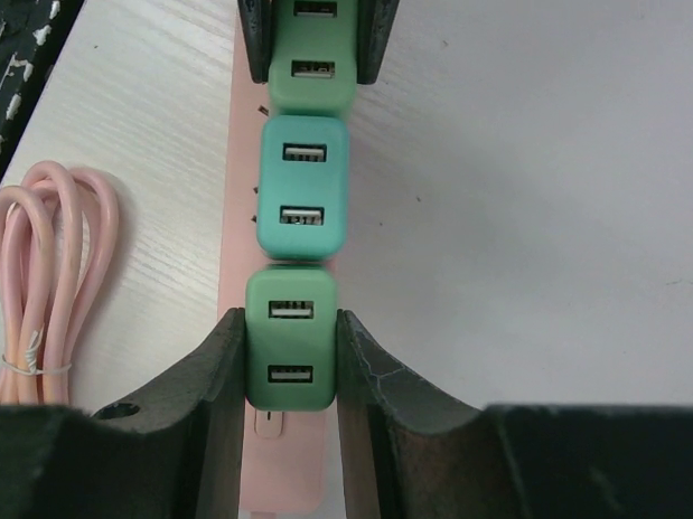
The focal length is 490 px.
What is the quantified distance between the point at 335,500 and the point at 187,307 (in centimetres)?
11.5

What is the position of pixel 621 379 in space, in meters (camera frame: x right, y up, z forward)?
(0.130, -0.057, 0.242)

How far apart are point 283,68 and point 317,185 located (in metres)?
0.04

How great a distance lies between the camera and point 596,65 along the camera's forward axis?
0.759 feet

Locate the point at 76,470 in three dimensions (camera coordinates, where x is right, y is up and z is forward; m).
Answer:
(-0.021, -0.017, 0.036)

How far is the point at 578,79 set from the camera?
231 millimetres

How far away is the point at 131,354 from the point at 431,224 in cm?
14.9

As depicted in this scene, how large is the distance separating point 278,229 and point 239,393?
0.05 meters

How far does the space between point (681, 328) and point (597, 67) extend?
0.13m

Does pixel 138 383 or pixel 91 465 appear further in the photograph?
pixel 138 383

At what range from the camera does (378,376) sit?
9.3 centimetres

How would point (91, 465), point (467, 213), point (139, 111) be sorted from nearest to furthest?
point (91, 465) → point (139, 111) → point (467, 213)

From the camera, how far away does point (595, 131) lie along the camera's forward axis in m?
0.23

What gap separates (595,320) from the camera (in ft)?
0.78

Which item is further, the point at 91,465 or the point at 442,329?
the point at 442,329

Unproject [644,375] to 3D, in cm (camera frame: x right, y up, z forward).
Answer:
(14.0, -5.5, 24.4)

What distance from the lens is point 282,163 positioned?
0.14 metres

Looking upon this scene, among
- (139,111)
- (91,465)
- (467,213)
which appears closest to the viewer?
(91,465)

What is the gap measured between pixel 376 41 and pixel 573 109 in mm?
135

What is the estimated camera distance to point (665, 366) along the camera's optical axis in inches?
9.64

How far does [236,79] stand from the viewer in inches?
7.76

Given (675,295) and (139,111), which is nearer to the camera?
(139,111)

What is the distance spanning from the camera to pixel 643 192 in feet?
0.78
